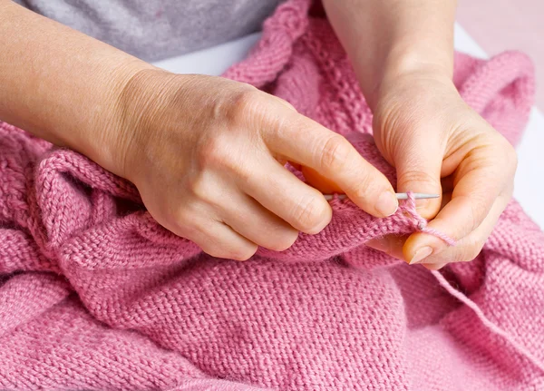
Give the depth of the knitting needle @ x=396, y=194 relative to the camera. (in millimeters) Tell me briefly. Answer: Approximately 502 mm.
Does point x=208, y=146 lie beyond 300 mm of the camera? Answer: Yep.
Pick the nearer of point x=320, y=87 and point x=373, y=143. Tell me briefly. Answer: Looks like point x=373, y=143.
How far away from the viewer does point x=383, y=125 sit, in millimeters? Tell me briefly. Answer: Depth: 580 mm.
